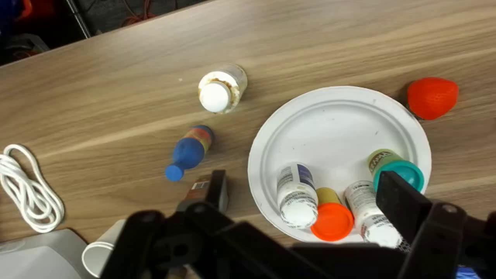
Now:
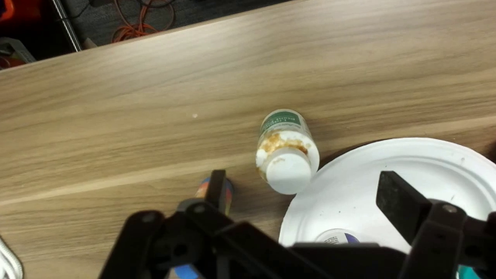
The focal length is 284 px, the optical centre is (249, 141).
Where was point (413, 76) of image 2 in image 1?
[336, 40]
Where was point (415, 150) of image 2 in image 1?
[339, 95]
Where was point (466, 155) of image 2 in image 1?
[377, 96]
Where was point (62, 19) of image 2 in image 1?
[74, 14]
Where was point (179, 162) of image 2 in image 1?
[172, 116]
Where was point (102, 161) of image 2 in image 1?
[116, 118]
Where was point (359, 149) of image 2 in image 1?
[300, 97]
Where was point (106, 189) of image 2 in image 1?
[121, 140]
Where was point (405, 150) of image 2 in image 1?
[332, 95]
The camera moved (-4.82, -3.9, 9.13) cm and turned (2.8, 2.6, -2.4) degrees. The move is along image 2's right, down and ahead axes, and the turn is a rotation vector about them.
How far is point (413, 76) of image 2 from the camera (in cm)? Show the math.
Same point in image 1: (336, 40)
Lens distortion: small
With the camera's turn undone = (336, 40) rotated by (-2.8, -2.6, 2.4) degrees = (325, 60)
Shift in x = 325 - 413 = -88 px
Pixels from centre = 325 - 249 = 76 px
Depth = (focal length × move right - pixels from centre × move ahead) / shift = (284 × (-4.82) - 76 × 9.13) / (-88) = (-1368.88 - 693.88) / (-88) = -2062.76 / (-88) = 23.4 cm
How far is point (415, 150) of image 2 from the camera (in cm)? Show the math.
Same point in image 1: (339, 95)
Lens distortion: small
With the camera's turn undone = (339, 95) rotated by (-2.8, -2.6, 2.4) degrees = (326, 113)
Shift in x = 326 - 415 = -89 px
Pixels from centre = 326 - 249 = 77 px
Depth = (focal length × move right - pixels from centre × move ahead) / shift = (284 × (-4.82) - 77 × 9.13) / (-89) = (-1368.88 - 703.01) / (-89) = -2071.89 / (-89) = 23.3 cm
